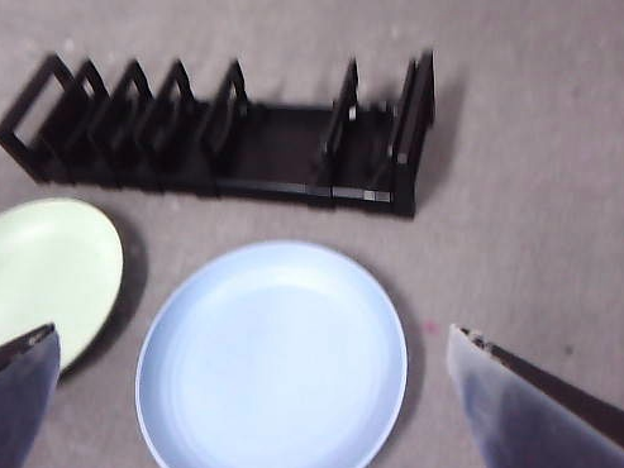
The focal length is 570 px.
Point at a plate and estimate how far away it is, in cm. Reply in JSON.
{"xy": [272, 371], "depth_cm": 43.1}
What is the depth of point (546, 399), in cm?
9.9
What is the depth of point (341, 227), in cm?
48.8
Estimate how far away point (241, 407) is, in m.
0.421
